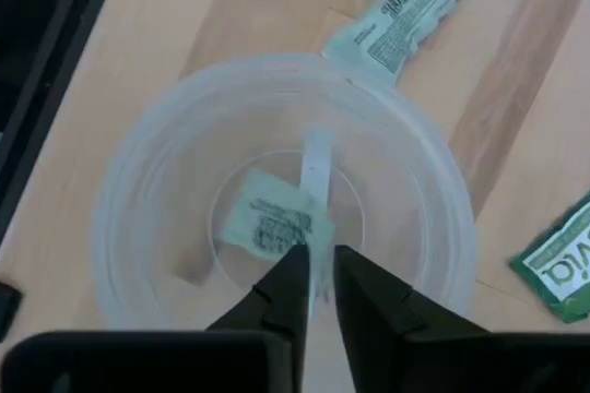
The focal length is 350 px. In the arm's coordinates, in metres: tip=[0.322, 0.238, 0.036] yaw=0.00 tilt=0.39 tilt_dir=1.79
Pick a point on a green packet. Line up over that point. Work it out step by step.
Green packet: pixel (575, 265)
Spot straight below the gripper: (318, 245)
Error right in the image ≈ 0.103 m
Error up in the image ≈ -0.008 m
Image right, in the arm's axes = (cos(yaw), sin(yaw)) = (cos(0.00), sin(0.00)) = (1.000, 0.000)
Image up, in the arm's axes = (-sin(yaw), cos(yaw)) = (0.000, 1.000)
Move = error right × image right + error up × image up = 0.103 × (1.000, 0.000) + (-0.008) × (0.000, 1.000) = (0.103, -0.008) m
Target = tip + move = (0.322, 0.238) + (0.103, -0.008) = (0.425, 0.230) m
Length of the move = √(0.103² + (-0.008)²) = 0.103 m
Lined up to begin with (within 0.02 m)? 0.103 ≥ 0.02, so no
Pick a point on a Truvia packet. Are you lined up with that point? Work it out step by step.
Truvia packet: pixel (372, 45)
Spot straight below the gripper: (318, 245)
Error right in the image ≈ 0.022 m
Error up in the image ≈ 0.082 m
Image right, in the arm's axes = (cos(yaw), sin(yaw)) = (cos(0.00), sin(0.00)) = (1.000, 0.000)
Image up, in the arm's axes = (-sin(yaw), cos(yaw)) = (0.000, 1.000)
Move = error right × image right + error up × image up = 0.022 × (1.000, 0.000) + 0.082 × (0.000, 1.000) = (0.022, 0.082) m
Target = tip + move = (0.322, 0.238) + (0.022, 0.082) = (0.344, 0.320) m
Length of the move = √(0.022² + 0.082²) = 0.085 m
Lined up (within 0.02 m)? 0.085 ≥ 0.02, so no
